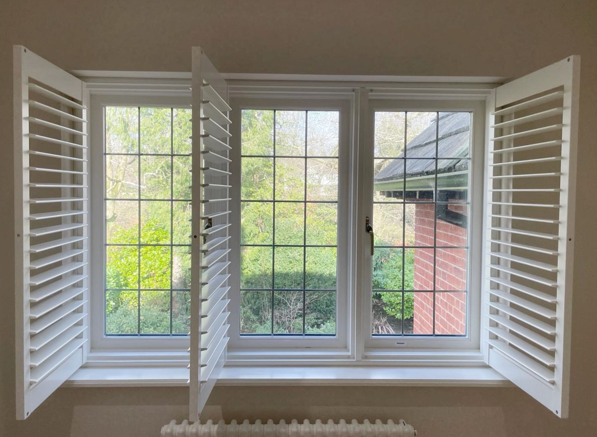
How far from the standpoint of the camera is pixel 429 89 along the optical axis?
187 cm

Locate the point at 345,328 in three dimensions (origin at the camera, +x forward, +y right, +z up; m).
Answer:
(1.95, 0.25, -0.58)

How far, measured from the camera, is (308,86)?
1.85 meters

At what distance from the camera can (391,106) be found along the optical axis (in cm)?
192

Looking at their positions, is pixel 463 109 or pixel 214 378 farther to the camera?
pixel 463 109

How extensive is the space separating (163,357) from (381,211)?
1.35 metres

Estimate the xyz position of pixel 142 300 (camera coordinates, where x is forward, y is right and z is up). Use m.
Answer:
(1.95, -0.82, -0.43)

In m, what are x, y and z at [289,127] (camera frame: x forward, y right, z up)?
(1.94, -0.05, 0.48)

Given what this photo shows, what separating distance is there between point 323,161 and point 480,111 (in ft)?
2.84

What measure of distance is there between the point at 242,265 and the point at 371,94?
43.5 inches

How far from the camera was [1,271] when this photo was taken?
1704mm

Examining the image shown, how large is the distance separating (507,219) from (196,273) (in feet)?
4.96

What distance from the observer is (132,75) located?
1.79 meters

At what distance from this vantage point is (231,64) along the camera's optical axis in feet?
5.72

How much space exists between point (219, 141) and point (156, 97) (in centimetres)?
64

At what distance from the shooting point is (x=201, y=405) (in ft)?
4.25

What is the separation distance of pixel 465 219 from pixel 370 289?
2.08 feet

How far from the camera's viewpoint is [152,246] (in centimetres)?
194

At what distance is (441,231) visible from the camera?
197cm

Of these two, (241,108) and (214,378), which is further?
(241,108)

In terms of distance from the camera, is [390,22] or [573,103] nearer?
[573,103]
